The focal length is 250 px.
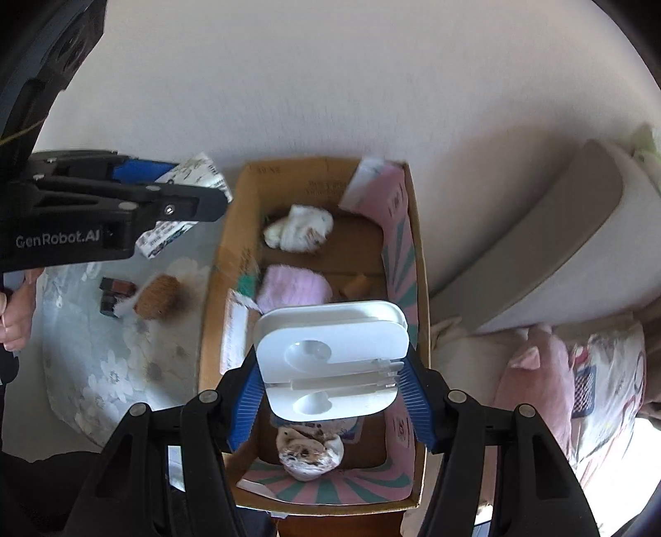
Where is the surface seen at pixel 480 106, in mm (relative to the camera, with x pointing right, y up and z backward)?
(158, 179, -185)

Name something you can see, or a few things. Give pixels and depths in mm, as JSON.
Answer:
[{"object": "rigid white plastic holder", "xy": [330, 359], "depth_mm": 96}, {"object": "open cardboard box", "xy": [417, 264], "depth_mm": 200}]

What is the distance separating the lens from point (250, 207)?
261 millimetres

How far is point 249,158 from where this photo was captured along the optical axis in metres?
0.265

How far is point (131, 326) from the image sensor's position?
262 mm

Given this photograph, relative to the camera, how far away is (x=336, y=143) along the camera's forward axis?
25.3 cm

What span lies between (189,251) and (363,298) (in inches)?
9.25

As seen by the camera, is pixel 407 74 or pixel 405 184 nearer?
pixel 407 74

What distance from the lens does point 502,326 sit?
1.440 ft

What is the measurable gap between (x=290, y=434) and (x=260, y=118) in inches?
11.84

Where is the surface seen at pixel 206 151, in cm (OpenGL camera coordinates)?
(-14.6, 14.9, -24.7)

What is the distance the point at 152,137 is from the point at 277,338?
0.294m

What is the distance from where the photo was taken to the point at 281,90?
18.9 centimetres

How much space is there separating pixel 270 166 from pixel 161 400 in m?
0.306

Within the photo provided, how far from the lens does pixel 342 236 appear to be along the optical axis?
311 millimetres

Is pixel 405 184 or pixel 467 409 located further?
pixel 405 184

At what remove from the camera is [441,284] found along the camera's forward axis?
1.987 ft

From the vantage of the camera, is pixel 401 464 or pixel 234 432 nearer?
pixel 234 432
